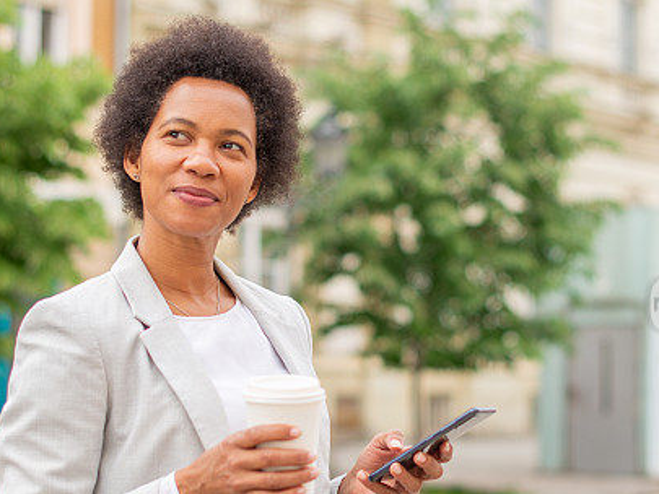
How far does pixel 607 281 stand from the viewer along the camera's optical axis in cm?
2122

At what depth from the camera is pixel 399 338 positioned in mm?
17699

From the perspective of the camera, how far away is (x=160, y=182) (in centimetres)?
246

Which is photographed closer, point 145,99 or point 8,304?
point 145,99

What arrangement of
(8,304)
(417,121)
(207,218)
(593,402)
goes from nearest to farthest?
(207,218), (8,304), (417,121), (593,402)

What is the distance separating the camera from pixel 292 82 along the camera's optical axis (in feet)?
9.72

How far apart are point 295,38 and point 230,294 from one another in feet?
71.7

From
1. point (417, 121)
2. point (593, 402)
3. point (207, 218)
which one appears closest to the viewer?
point (207, 218)

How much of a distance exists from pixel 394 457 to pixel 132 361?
60cm

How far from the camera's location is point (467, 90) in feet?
58.2

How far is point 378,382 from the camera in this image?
82.8 feet

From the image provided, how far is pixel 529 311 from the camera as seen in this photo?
26.3 meters

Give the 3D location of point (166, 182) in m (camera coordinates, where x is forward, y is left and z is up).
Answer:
(2.45, 0.29, 0.12)

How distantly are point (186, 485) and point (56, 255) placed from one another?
1128cm

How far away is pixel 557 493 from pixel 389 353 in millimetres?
3105

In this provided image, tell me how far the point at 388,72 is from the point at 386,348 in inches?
145

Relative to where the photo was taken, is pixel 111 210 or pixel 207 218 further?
pixel 111 210

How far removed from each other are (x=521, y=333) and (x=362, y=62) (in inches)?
317

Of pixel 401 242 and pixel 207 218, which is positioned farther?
pixel 401 242

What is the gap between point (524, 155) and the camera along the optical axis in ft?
58.3

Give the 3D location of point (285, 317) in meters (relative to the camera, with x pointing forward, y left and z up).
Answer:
(2.73, 0.09, -0.14)

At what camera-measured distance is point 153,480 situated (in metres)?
2.26

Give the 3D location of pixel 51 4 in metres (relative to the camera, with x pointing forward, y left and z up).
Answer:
(22.15, 4.50, 3.93)
